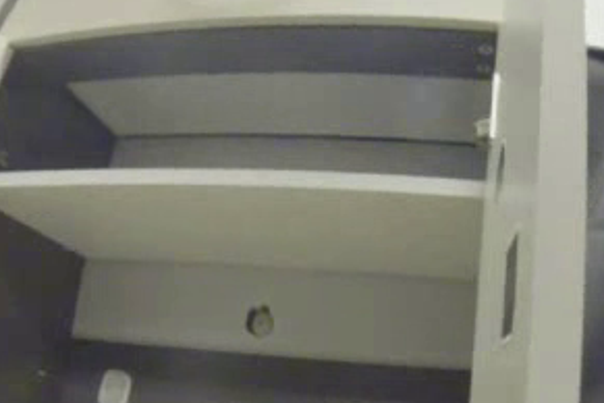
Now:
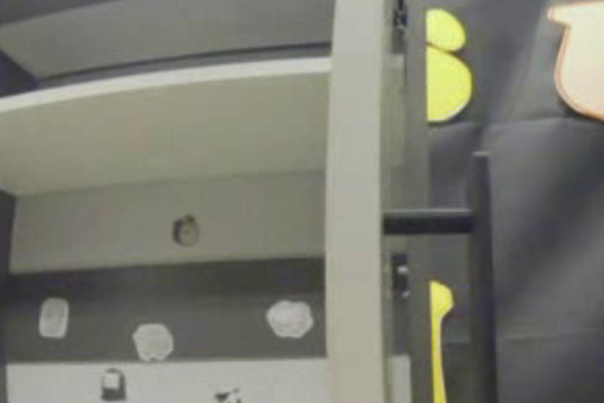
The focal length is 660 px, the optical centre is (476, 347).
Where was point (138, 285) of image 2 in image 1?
[205, 369]
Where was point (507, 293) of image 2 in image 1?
out of view
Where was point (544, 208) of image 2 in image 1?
out of view
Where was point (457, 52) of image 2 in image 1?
hidden
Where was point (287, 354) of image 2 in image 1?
out of view
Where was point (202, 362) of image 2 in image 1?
out of view
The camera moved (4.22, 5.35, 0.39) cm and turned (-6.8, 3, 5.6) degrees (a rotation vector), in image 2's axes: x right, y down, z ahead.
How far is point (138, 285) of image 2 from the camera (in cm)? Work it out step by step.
Same point in image 1: (205, 369)
Lens distortion: too large to triangulate
Depth ≈ 63.1 cm
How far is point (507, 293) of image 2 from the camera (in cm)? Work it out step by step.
Same point in image 1: out of view, so can't triangulate
Depth ≈ 89.8 cm
